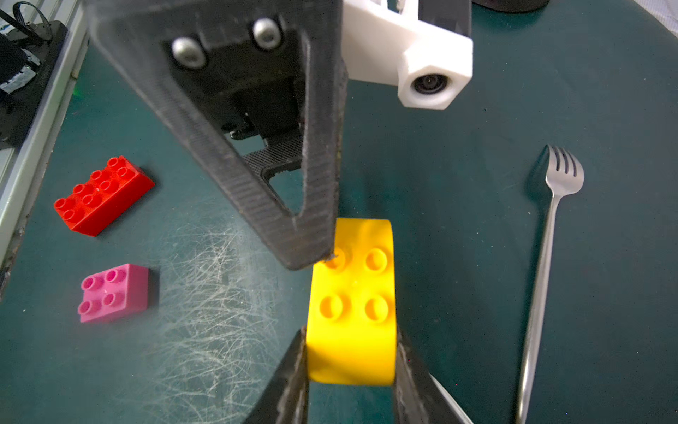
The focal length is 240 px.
Give me the depth of the point at (134, 239). [centimetres] Leave out the unit.
21.1
How far is the point at (441, 188) from me, looking through this camera, in centimetres? Leave out the unit.
21.8
Looking at this photo, is the point at (447, 321) farther from the camera than the point at (302, 29)? (Y/N)
Y.
What's the difference between how far the point at (171, 179) is and how far the point at (410, 329) is from the camera, in centimetres? Leave out the unit.
5.9
The point at (617, 35) — depth, in centimetres? Leave out the unit.
29.1
How far apart, point to point, are the point at (171, 179) and the point at (134, 239), in centimetres? Leave out the unit.
6.0
